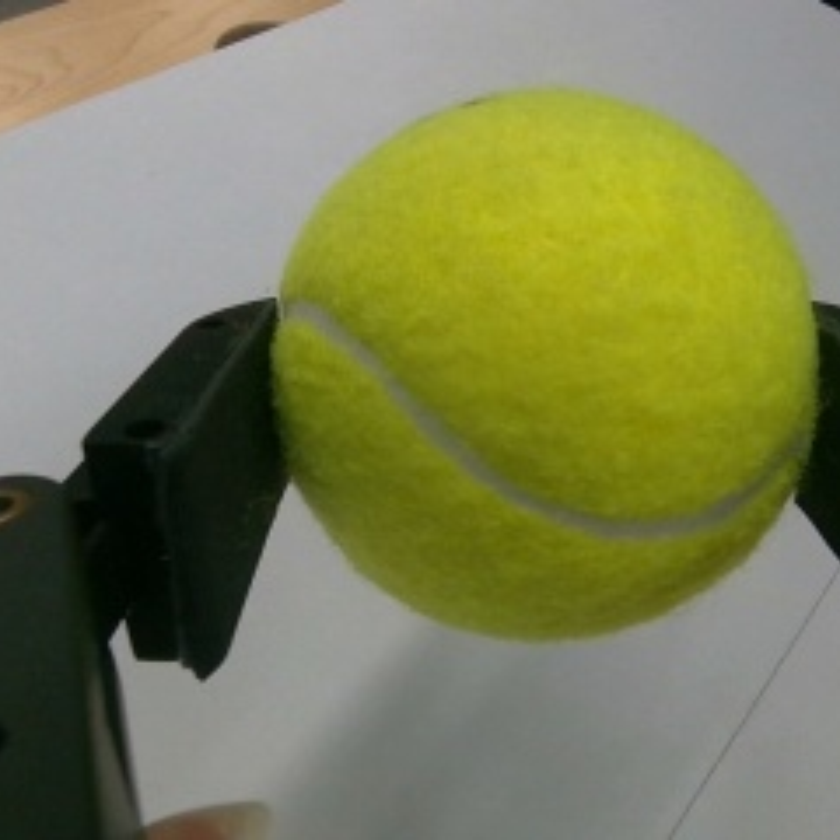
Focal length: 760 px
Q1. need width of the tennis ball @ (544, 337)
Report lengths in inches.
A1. 2.6 in

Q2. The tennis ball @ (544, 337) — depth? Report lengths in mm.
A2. 78 mm

